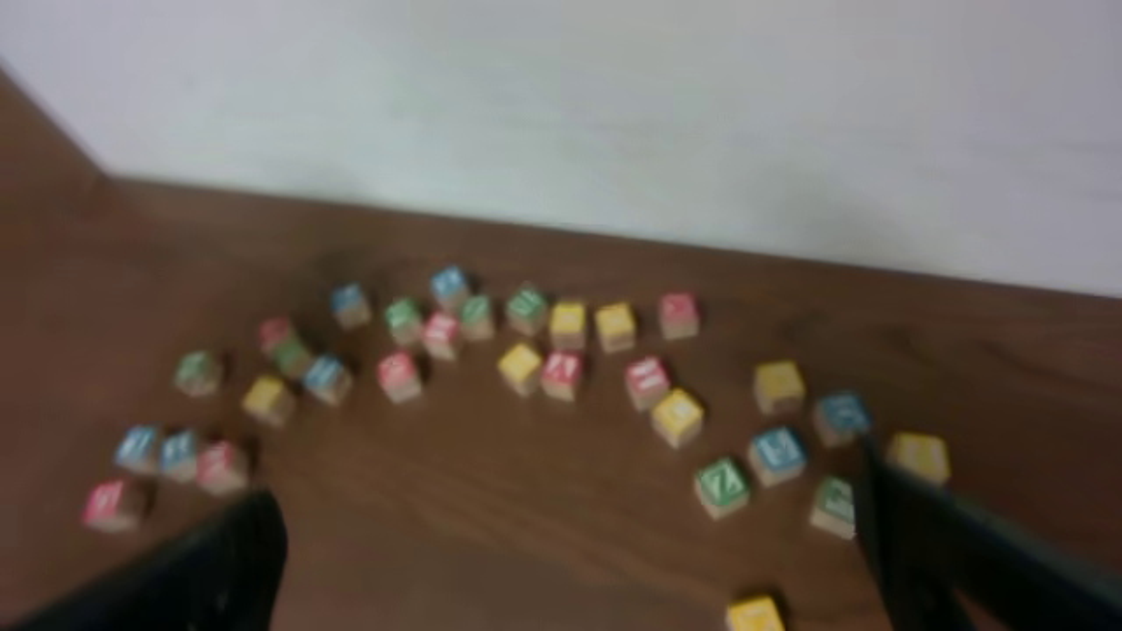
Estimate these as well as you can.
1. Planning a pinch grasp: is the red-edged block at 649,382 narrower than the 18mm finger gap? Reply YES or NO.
NO
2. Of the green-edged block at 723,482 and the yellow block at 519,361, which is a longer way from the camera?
the yellow block
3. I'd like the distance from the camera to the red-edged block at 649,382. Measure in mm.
489mm
